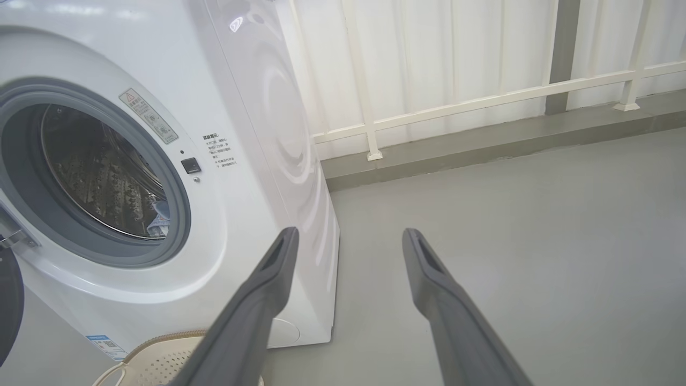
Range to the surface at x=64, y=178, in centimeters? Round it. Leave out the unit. 51
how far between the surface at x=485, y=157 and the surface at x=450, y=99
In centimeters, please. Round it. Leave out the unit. 32
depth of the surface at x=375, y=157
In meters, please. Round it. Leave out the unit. 1.30
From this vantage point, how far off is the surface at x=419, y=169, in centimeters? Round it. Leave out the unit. 120
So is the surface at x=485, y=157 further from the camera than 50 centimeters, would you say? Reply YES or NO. YES
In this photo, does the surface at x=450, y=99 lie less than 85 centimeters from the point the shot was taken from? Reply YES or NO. NO
